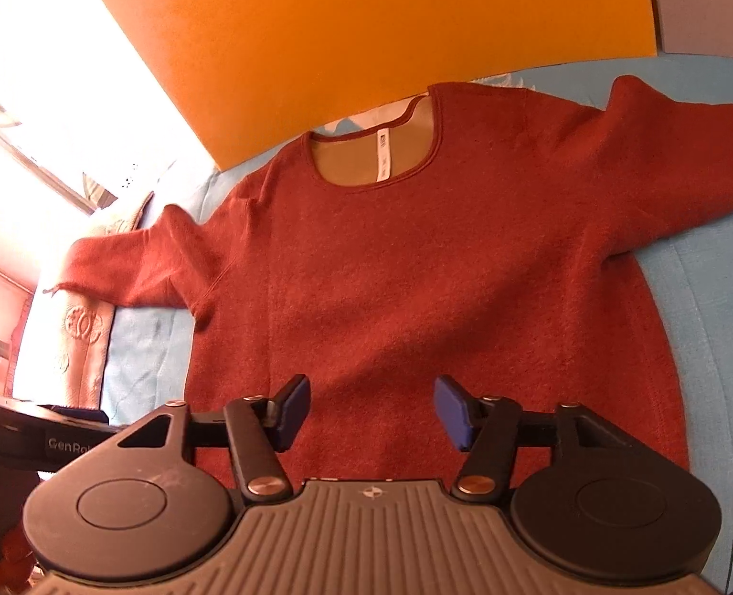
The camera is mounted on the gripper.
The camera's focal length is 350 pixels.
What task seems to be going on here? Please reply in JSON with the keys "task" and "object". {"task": "handling a laid-out garment, possibly to fold it", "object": "red long-sleeved top"}
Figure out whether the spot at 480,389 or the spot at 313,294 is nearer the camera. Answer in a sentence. Of the spot at 313,294 and the spot at 480,389, the one in front from the camera's view is the spot at 480,389.
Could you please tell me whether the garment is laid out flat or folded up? The garment is laid out mostly flat, with its sleeves spread to the sides.
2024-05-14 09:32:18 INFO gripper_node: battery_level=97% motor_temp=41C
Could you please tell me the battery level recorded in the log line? The recorded battery level is 97%.
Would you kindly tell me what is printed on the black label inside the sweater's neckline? The label inside the neckline is actually white rather than black, and its print is too small to read clearly.
